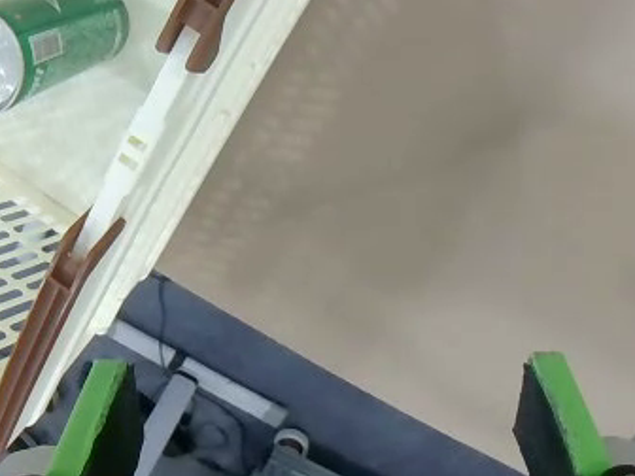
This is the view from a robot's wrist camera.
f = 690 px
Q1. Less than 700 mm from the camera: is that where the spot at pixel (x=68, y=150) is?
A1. yes

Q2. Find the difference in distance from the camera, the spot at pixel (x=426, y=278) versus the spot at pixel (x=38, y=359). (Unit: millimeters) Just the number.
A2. 180

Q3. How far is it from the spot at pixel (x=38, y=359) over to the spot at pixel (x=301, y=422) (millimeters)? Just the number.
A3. 1513

